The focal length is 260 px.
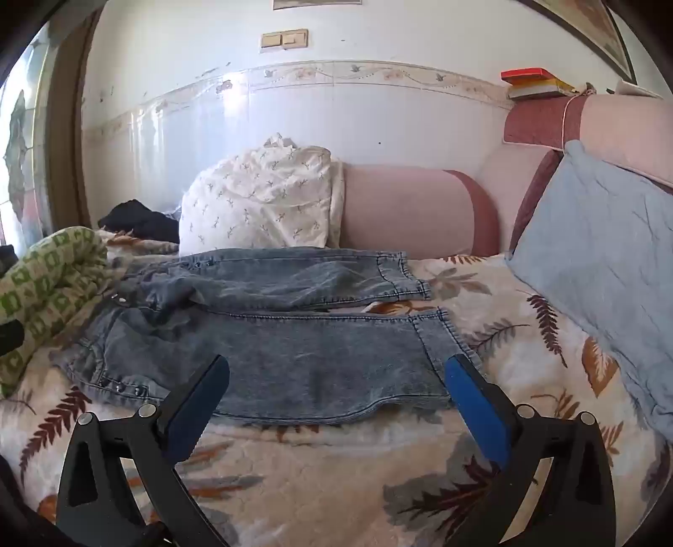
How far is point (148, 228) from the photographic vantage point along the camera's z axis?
0.57m

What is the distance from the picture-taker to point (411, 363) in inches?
10.47

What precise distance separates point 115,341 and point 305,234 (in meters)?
0.39

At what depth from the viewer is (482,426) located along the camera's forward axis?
0.07 m

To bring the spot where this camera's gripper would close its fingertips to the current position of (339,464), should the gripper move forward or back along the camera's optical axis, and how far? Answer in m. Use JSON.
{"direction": "forward", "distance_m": 0.053}

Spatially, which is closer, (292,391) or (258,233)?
(292,391)

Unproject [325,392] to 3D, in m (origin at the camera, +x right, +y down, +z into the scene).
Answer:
(-0.010, 0.119, 0.260)

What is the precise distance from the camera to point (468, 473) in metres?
0.16

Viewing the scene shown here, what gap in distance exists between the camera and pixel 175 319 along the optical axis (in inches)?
13.56

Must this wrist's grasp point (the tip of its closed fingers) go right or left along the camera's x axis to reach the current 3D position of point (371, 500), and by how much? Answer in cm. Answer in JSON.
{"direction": "right", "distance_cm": 2.8}

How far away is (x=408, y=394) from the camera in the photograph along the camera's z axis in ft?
0.74

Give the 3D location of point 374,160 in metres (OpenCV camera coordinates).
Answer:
(0.137, -0.406, 0.801)

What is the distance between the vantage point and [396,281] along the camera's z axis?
44.4cm

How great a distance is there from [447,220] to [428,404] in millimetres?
495

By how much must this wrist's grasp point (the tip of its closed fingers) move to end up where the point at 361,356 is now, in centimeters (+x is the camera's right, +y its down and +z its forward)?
(3.2, 5.5, 17.5)

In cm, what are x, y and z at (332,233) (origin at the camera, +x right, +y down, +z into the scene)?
(-0.5, -10.4, 55.5)

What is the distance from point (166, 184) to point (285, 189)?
2.231 ft

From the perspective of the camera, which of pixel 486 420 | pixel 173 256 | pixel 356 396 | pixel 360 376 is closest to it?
pixel 486 420

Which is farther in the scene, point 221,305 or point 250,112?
point 250,112

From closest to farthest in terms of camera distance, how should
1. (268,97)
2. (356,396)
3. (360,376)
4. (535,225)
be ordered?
(356,396)
(360,376)
(535,225)
(268,97)

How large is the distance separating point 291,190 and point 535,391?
57.3 centimetres

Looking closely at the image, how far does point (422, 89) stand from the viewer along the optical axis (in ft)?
2.19

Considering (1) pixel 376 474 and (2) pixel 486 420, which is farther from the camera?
(1) pixel 376 474

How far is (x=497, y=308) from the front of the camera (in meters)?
0.39

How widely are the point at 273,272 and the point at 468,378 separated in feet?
1.42

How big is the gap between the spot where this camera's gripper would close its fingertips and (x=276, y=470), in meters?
0.14

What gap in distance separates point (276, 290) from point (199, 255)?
0.23 meters
